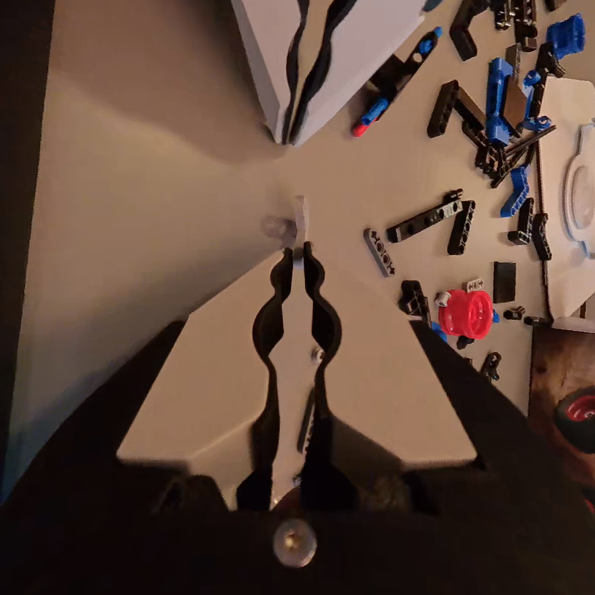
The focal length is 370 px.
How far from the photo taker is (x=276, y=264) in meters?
0.118

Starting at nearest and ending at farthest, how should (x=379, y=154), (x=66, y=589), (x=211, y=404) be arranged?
(x=66, y=589), (x=211, y=404), (x=379, y=154)

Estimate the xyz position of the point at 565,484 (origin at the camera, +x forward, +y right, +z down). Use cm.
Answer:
(6.1, 4.4, 3.0)

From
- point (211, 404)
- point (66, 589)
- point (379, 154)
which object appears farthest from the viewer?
point (379, 154)

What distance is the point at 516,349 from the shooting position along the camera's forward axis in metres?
0.313

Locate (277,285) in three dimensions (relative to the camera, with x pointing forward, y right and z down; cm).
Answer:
(11.1, -0.6, -0.4)

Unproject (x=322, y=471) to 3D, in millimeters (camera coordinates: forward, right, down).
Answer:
(174, 12, 80)

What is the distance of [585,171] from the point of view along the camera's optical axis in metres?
0.357

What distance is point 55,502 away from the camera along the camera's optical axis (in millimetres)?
58

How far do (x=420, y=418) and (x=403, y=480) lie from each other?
1.3 cm

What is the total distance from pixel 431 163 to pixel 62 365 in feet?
0.703

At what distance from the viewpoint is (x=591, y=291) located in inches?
16.40

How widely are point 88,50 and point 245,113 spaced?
0.055 m

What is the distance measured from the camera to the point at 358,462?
71 mm

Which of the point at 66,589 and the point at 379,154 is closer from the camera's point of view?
the point at 66,589

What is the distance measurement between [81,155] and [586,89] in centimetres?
47.6

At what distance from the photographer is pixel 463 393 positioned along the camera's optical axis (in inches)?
3.01

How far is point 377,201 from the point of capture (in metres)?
0.195

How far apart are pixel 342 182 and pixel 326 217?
20 mm

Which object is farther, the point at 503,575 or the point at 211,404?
the point at 211,404

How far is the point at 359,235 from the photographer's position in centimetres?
18.8

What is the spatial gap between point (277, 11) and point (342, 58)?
0.078ft
